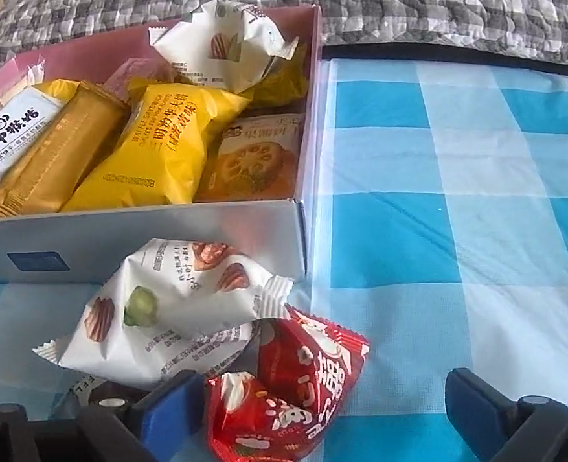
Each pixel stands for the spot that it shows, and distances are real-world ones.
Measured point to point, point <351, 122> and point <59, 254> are 17.6cm apart.
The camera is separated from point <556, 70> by 31.5cm.
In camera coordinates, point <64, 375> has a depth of 18.2cm.
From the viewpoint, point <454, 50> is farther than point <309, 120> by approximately 11.6cm.
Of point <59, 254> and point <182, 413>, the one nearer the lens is point <182, 413>.
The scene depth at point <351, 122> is 27.7cm.
